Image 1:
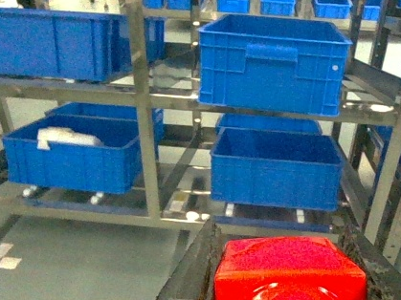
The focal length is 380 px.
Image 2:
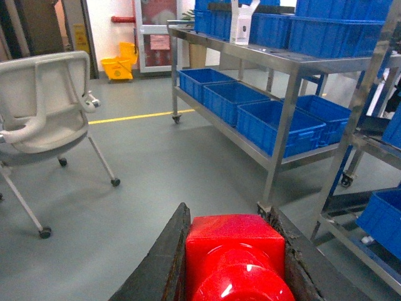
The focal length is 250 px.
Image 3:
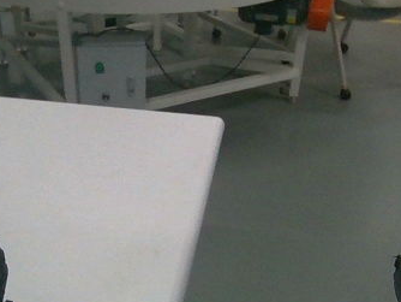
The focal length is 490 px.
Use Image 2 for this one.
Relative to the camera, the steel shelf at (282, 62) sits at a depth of 1089 mm.
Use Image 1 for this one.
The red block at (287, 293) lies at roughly 72 mm from the camera.
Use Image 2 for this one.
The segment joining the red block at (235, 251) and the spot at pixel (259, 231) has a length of 12 mm.
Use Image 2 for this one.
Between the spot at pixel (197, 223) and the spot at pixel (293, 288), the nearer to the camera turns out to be the spot at pixel (293, 288).
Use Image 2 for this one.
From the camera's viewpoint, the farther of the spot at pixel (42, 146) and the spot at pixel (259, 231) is the spot at pixel (42, 146).
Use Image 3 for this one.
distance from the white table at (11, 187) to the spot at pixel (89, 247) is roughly 144 mm
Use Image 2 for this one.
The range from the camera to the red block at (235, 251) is 75 mm.
